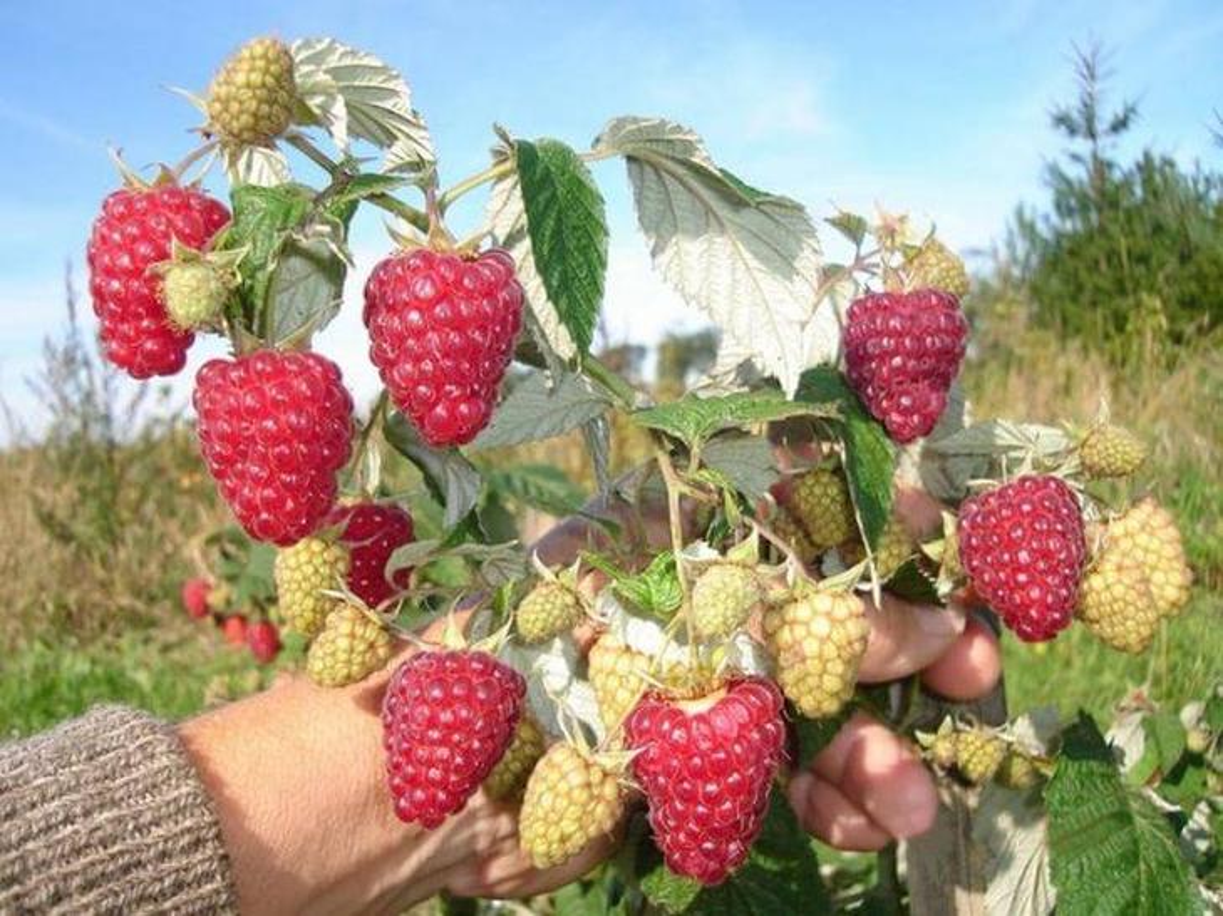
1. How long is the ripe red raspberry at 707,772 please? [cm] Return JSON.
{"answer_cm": 3.1}
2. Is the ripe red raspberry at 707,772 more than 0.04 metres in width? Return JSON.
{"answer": false}
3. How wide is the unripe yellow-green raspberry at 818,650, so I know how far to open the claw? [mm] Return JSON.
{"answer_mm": 16}
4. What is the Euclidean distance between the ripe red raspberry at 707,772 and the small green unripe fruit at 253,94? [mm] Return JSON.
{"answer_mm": 128}
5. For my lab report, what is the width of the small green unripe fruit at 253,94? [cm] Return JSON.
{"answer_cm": 1.3}
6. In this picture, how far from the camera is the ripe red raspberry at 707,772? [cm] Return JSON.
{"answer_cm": 32.3}
